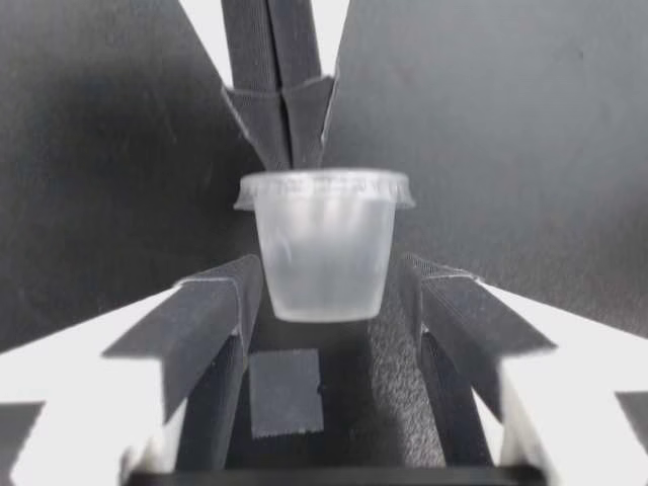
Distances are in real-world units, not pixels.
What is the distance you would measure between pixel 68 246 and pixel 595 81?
0.174 metres

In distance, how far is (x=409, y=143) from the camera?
0.196 m

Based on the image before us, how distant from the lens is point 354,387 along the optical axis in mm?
168

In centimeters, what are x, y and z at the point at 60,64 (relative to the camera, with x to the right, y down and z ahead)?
(-7.9, -4.9, 18.0)

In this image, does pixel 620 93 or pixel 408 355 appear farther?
pixel 620 93

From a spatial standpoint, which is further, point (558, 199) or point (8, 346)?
point (558, 199)

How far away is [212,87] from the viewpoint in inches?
7.40

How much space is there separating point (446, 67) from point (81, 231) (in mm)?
121

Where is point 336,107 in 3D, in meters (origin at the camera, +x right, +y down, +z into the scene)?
(-0.002, -0.040, 0.195)

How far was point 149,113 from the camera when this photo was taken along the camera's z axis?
7.14 inches

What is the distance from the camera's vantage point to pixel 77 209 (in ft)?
0.553

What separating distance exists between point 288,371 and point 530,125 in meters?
0.110

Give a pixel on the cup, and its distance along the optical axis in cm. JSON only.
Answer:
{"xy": [324, 253], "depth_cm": 14.1}

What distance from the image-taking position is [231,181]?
0.180 meters

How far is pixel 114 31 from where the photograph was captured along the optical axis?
0.187m

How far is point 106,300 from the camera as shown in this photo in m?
0.163

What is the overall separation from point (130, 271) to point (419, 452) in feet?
0.288

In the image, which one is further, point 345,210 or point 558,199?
point 558,199
